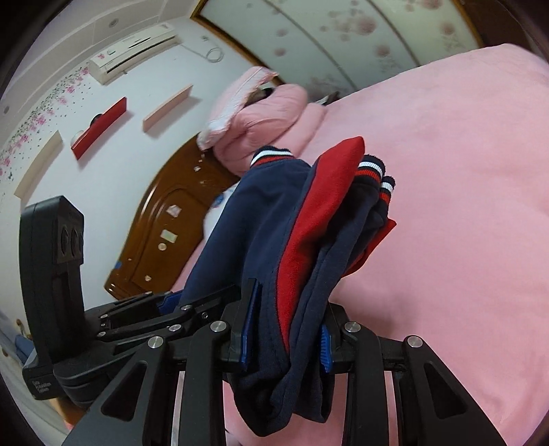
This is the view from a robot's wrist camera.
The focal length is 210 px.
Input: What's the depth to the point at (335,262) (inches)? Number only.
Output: 3.7
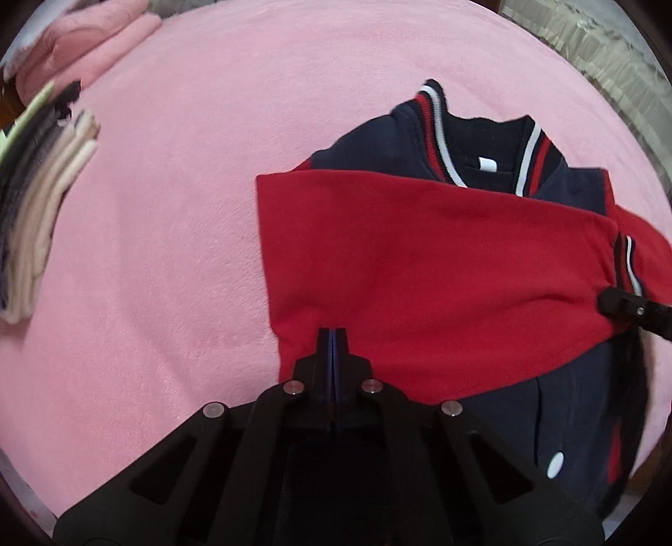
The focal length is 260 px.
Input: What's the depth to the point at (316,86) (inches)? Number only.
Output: 7.5
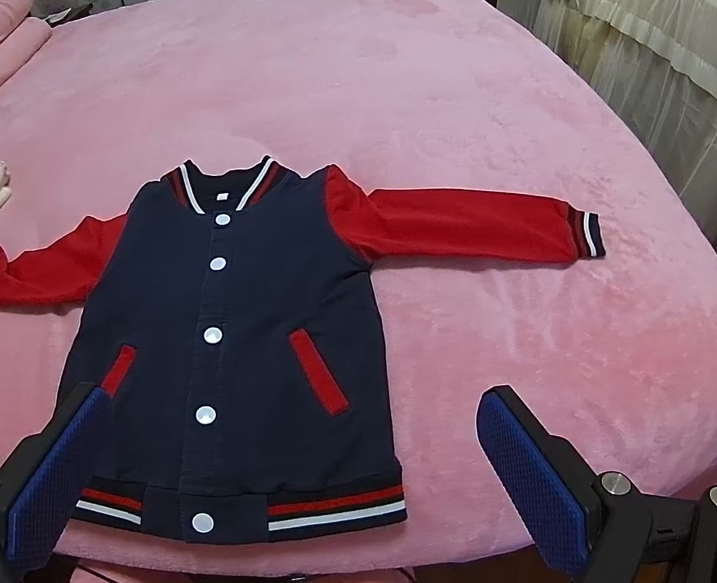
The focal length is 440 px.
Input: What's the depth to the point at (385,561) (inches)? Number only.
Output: 16.4
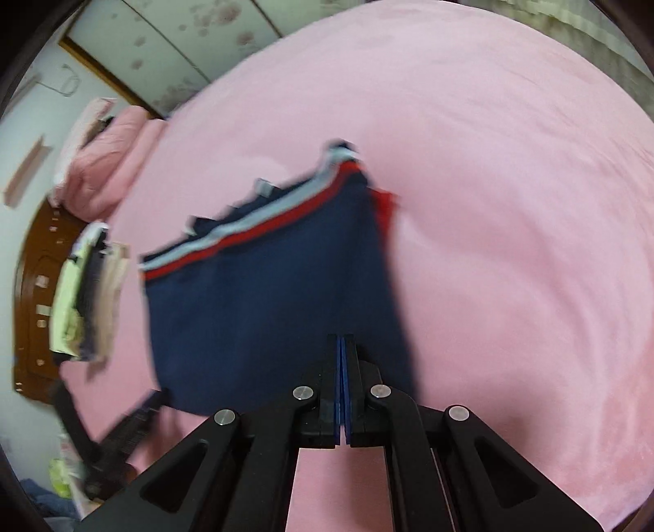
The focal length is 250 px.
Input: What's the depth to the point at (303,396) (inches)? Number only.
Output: 3.2
